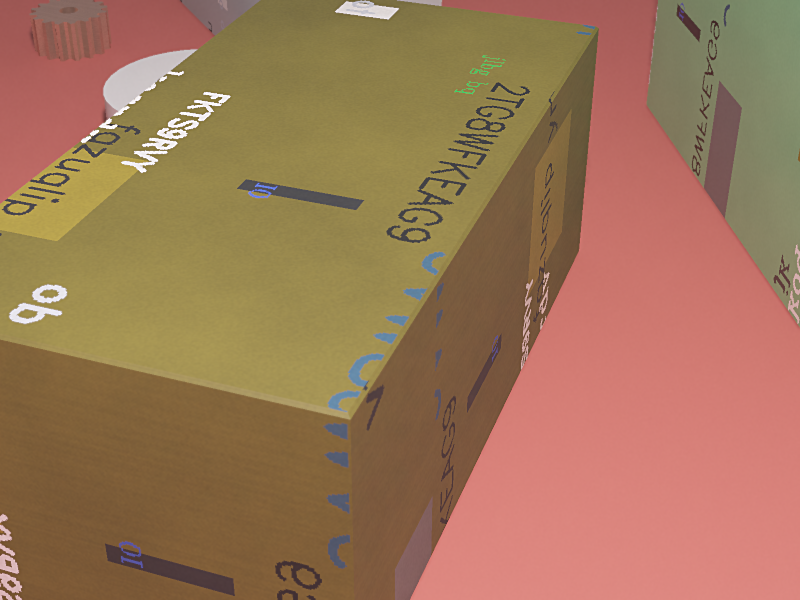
Question: What distance separates the gear @ column 70, row 29 from the camera? Roughly is fine.
Answer: 55 cm

Question: What distance separates point column 102, row 238 from the camera? Roughly is fine.
Answer: 28 cm

Question: What distance separates point column 521, row 327 from the camera? Roughly is fine.
Answer: 36 cm

Question: What distance separates point column 73, row 138 from the camera? Roughly is fine.
Answer: 49 cm

Question: What distance separates point column 574, row 491 from the camera? Roughly is fine.
Answer: 33 cm

